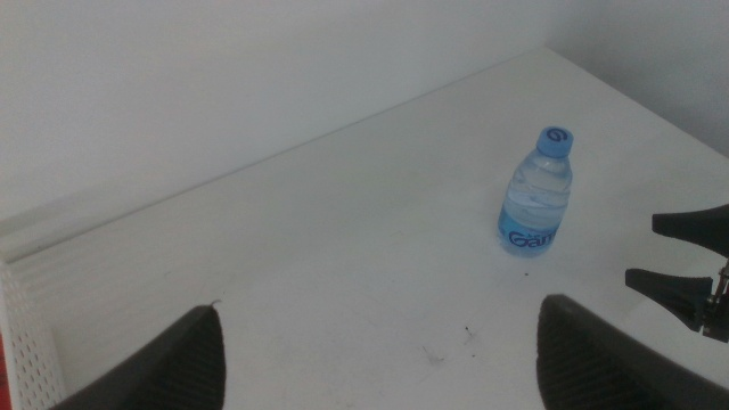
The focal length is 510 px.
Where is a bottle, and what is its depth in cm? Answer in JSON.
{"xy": [538, 193], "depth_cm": 51.4}
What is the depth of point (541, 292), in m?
0.566
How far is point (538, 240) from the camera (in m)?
0.562
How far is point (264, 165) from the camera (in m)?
0.708
